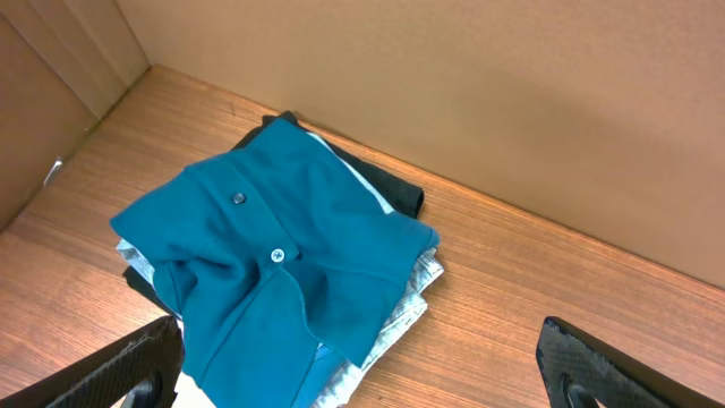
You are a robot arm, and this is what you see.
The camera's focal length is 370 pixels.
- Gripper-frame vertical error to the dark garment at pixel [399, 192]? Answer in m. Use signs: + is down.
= 0.110
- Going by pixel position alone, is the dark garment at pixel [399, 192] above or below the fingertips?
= above
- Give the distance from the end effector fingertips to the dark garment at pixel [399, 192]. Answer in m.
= 0.357
